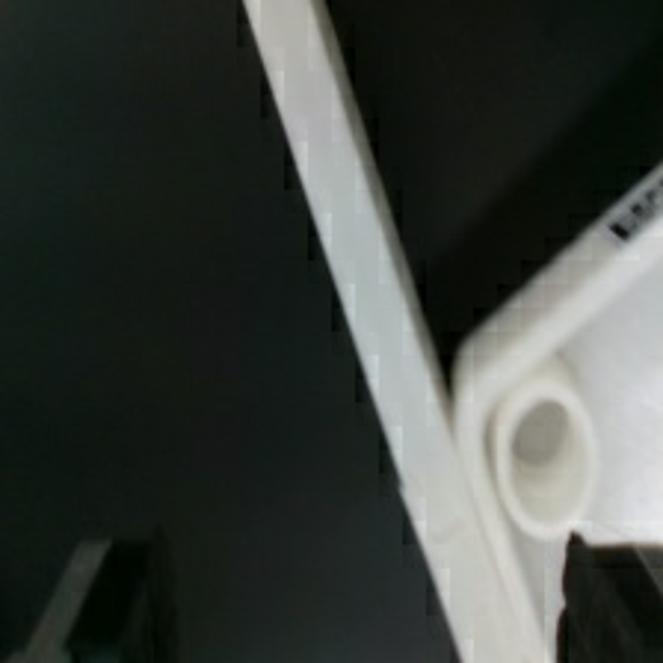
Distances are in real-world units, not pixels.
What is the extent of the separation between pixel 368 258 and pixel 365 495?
0.236ft

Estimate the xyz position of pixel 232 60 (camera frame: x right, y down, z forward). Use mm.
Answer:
(-44, -63, 197)

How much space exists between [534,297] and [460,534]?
2.25 inches

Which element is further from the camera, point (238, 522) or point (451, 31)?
point (238, 522)

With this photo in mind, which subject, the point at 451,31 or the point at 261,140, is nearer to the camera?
the point at 451,31

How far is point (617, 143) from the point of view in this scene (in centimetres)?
16.9

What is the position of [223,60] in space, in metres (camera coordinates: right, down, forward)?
(-0.048, -0.063, 0.198)

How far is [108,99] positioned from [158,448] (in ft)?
0.31

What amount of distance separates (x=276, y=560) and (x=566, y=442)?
13.3 cm

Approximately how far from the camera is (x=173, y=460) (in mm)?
233

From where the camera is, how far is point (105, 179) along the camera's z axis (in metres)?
0.22

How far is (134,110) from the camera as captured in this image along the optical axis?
21.2cm

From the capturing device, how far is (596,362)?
0.18 m

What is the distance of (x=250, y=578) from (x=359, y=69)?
0.480 feet

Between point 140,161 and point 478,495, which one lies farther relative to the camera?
point 140,161

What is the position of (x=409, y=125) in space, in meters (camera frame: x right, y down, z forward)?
(0.029, -0.044, 0.184)

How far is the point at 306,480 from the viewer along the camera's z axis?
219 millimetres

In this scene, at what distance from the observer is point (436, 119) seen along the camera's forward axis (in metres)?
0.18

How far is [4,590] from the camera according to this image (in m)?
0.27

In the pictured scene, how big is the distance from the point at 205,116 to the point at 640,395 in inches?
7.37

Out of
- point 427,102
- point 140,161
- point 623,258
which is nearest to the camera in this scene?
point 623,258

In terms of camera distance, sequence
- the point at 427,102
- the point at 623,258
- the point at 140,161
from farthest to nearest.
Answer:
the point at 140,161 → the point at 427,102 → the point at 623,258

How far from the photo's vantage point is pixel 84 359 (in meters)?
0.23
